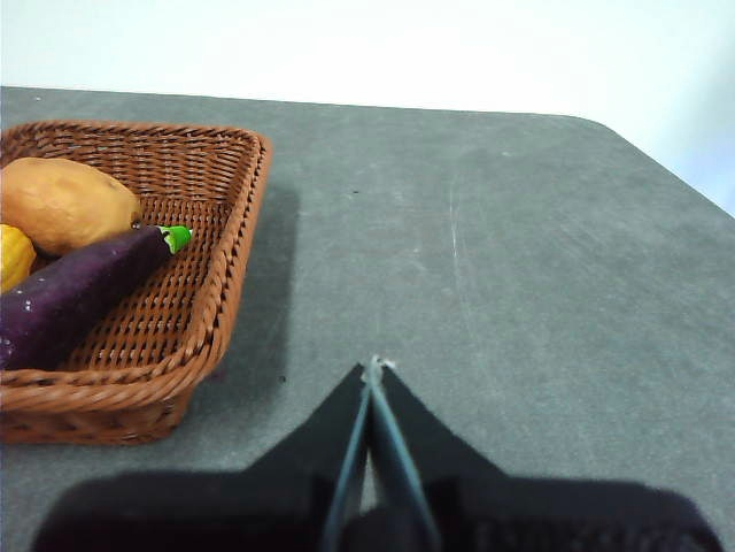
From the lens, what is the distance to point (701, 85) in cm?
72.7

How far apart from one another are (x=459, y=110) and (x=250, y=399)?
0.582 meters

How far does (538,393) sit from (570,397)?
1.8 centimetres

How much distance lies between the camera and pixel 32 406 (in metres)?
0.184

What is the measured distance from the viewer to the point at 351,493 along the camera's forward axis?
9.4 cm

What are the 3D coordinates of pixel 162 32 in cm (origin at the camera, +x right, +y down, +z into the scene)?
(-26.1, -29.5, 63.4)

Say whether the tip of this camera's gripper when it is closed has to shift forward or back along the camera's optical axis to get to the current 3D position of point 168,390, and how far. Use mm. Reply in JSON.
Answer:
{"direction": "forward", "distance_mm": 60}

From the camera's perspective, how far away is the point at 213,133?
1.320 feet

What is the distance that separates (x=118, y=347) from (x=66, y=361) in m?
0.025

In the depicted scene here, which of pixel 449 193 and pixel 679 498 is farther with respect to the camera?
pixel 449 193

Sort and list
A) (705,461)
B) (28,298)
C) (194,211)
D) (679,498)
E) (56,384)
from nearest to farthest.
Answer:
(679,498), (56,384), (28,298), (705,461), (194,211)

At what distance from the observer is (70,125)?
388mm

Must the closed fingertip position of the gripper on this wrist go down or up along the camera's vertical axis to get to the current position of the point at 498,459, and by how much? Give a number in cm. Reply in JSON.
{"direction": "down", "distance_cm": 6.5}

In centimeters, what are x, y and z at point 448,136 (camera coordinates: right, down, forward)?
(9.0, -17.3, 64.8)

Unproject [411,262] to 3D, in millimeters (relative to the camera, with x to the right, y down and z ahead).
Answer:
(27, -9, 394)

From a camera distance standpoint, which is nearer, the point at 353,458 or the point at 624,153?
the point at 353,458

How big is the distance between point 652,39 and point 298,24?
463 millimetres

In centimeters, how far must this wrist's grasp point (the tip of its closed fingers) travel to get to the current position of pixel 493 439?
15.4

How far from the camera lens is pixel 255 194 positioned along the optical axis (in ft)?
1.101

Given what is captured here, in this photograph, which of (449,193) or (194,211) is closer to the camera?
(194,211)

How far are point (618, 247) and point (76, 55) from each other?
2.162 feet

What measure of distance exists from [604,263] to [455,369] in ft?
0.620

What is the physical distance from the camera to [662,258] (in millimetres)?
433

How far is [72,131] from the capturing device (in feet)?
1.277

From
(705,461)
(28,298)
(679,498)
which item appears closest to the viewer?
(679,498)

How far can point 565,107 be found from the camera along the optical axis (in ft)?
2.397

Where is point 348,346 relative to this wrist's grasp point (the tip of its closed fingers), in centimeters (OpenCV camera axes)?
(-1.7, 1.8, 17.7)
